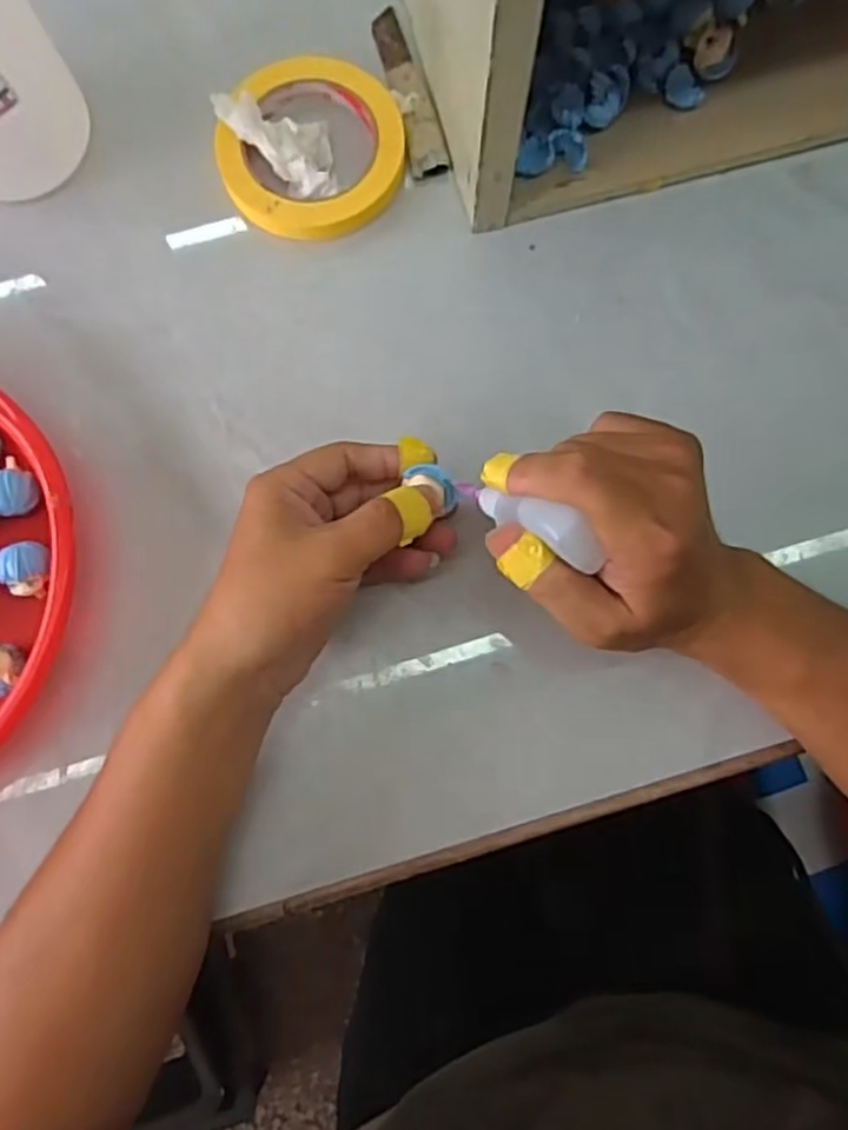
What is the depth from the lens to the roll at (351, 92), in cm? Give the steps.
Opposite edges: (213, 148), (406, 148)
Actual size across the view: about 11.4 cm
Size in pixels = 406 - 213 = 193 px
Focal length: about 800 px
Distance = focal length * actual size / size in pixels = 800 * 11.4 / 193 = 47.3 cm
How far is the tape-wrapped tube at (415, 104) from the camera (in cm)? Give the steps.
Opposite edges: (387, 7), (432, 175)
Actual size across the view: about 10.5 cm
Size in pixels = sqrt((432 - 387)^2 + (175 - 7)^2) = 174 px
Distance = focal length * actual size / size in pixels = 800 * 10.5 / 174 = 48.3 cm
